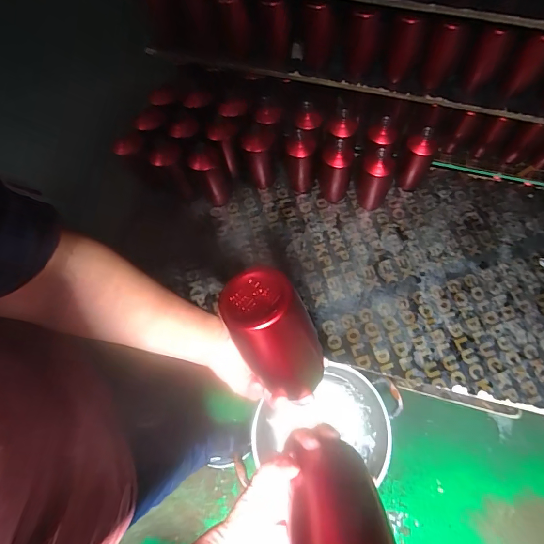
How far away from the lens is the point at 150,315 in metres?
0.42

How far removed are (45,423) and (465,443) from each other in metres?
1.08

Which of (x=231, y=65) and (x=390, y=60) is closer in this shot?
(x=390, y=60)

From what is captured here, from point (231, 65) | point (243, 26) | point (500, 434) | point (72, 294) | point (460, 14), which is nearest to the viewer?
point (72, 294)

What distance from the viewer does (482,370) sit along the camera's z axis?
83.8cm

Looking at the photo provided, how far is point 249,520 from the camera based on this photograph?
0.39 meters

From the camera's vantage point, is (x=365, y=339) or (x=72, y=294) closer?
(x=72, y=294)

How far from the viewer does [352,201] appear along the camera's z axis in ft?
3.35

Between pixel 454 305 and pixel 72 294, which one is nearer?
pixel 72 294

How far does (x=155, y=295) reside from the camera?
1.380ft

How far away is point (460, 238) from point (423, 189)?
172mm

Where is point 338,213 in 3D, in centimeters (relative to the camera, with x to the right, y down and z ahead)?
(18.4, -16.2, 100.2)

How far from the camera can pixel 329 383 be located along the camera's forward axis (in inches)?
42.47

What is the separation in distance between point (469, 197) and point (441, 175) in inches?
3.92

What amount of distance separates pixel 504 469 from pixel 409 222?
0.76m

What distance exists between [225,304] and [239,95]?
80.9 centimetres

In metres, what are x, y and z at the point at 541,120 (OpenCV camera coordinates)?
(0.637, -0.358, 0.799)

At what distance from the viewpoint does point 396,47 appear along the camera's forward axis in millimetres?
789

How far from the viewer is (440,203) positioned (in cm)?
98.3

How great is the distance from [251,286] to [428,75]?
0.79 metres

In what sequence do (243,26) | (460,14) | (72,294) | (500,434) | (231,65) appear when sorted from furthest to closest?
(500,434)
(231,65)
(243,26)
(460,14)
(72,294)

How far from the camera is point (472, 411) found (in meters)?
1.07

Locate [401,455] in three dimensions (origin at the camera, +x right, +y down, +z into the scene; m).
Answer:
(0.387, 0.534, 1.124)
